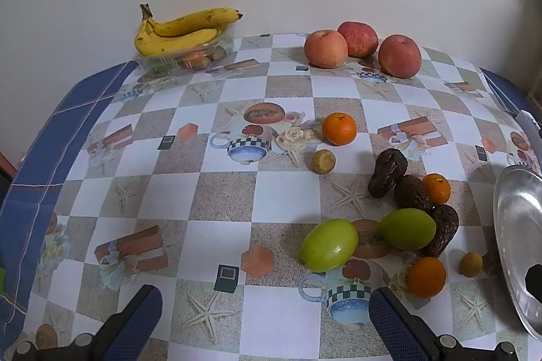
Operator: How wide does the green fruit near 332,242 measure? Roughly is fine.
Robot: 5 centimetres
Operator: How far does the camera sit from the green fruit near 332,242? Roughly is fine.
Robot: 19 centimetres
